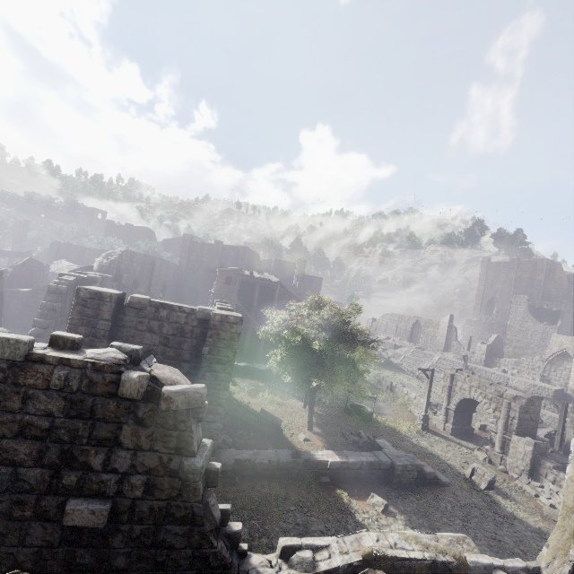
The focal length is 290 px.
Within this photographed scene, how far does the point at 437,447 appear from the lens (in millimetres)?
20156

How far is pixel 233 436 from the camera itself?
601 inches

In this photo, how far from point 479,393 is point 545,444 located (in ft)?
14.6

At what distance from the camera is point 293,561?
19.3 ft

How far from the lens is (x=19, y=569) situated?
457 cm

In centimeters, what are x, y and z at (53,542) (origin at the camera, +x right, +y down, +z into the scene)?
(-380, 415, 467)

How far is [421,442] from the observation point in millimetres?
20328

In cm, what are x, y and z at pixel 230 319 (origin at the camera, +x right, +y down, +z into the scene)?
(-229, 131, 1152)

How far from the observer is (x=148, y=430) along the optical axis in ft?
16.2

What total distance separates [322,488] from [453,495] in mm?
7179

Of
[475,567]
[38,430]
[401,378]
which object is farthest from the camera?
[401,378]

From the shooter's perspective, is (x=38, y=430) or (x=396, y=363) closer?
(x=38, y=430)

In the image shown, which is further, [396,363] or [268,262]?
[268,262]

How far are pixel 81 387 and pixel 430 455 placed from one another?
69.0ft

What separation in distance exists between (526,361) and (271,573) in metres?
42.5

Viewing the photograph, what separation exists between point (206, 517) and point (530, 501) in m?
19.1

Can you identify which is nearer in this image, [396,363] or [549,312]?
[396,363]

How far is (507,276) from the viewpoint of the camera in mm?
55594

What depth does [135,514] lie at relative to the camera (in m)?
4.94

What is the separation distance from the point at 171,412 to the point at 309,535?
846 cm

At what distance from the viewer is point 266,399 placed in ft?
70.6

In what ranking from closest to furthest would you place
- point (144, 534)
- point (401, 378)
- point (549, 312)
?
point (144, 534), point (401, 378), point (549, 312)

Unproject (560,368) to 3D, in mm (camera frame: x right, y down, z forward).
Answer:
(31356, 9289, 32844)
